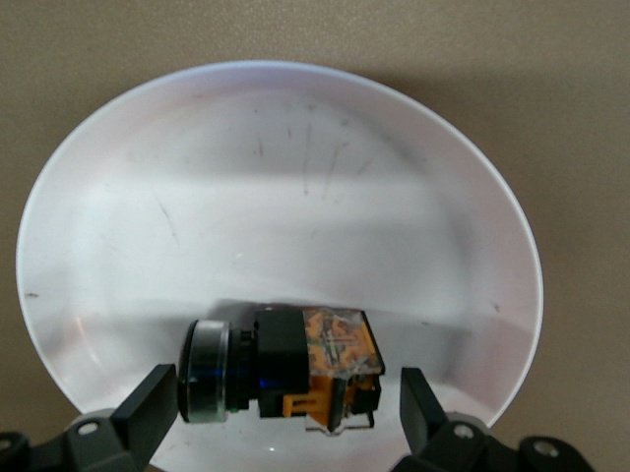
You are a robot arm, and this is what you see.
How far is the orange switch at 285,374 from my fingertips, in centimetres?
4.4

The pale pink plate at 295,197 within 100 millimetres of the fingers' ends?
yes

